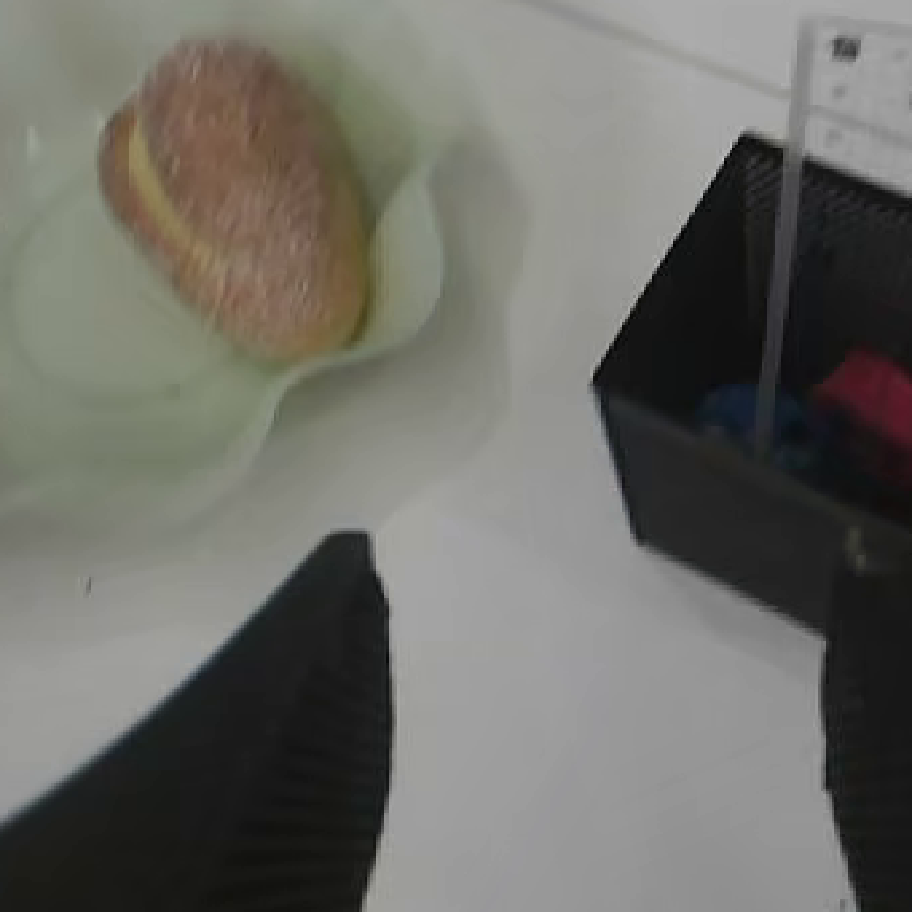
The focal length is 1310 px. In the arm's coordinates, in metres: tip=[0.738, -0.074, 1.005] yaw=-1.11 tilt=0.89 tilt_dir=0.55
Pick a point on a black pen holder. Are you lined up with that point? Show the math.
Black pen holder: pixel (677, 425)
Going straight down, the gripper lands at: (690, 804)
Gap right in the picture: about 0.003 m
Gap up in the picture: about 0.061 m
Picture right, in the arm's axes = (cos(yaw), sin(yaw)) = (cos(-1.11), sin(-1.11)) = (0.445, -0.896)
Picture up, in the arm's axes = (-sin(yaw), cos(yaw)) = (0.896, 0.445)
Move = gap right * picture right + gap up * picture up = 0.003 * (0.445, -0.896) + 0.061 * (0.896, 0.445) = (0.056, 0.024) m
Goal = tip + move = (0.738, -0.074) + (0.056, 0.024) = (0.794, -0.050) m
Distance to move = sqrt(0.056^2 + 0.024^2) = 0.061 m
Lined up (within 0.02 m)? 0.061 >= 0.02, so no
